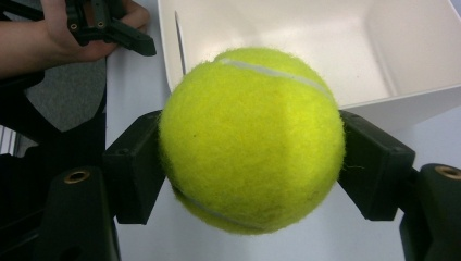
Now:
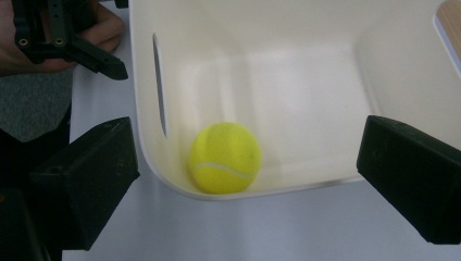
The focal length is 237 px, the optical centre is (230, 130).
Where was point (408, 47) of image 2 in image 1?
[416, 12]
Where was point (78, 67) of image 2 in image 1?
[112, 56]
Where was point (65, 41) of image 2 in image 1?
[105, 25]
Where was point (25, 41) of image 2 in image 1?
[75, 26]
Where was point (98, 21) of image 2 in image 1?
[127, 12]
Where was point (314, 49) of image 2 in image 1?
[324, 25]
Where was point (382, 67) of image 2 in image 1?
[392, 36]
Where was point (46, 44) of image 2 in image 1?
[90, 28]
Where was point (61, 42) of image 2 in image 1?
[102, 25]
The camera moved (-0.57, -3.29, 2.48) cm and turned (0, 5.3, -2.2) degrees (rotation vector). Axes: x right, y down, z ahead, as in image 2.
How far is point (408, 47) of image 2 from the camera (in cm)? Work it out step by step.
Match in image 1: (416, 12)
Lens distortion: small
With the camera's turn undone = (416, 12) rotated by (0, -5.3, 2.2) degrees = (387, 26)
Shift in x = 387 − 408 = -21 px
Pixels from centre = 387 − 230 = 157 px
Depth = (focal length × move right − pixels from centre × move ahead) ÷ shift = (237 × (-0.57) − 157 × 2.48) ÷ (-21) = (-135.09 − 389.36) ÷ (-21) = -524.45 ÷ (-21) = 25.0 cm
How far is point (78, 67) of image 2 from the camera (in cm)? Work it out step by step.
Match in image 1: (112, 56)
Lens distortion: small
With the camera's turn undone = (112, 56) rotated by (0, -5.3, 2.2) degrees = (86, 47)
Shift in y = 47 − 67 = -20 px
Pixels from centre = 47 − 130 = -83 px
Depth = (focal length × move down − pixels from centre × move ahead) ÷ shift = (237 × (-3.29) − (-83) × 2.48) ÷ (-20) = (-779.73 − (-205.84)) ÷ (-20) = -573.89 ÷ (-20) = 28.7 cm
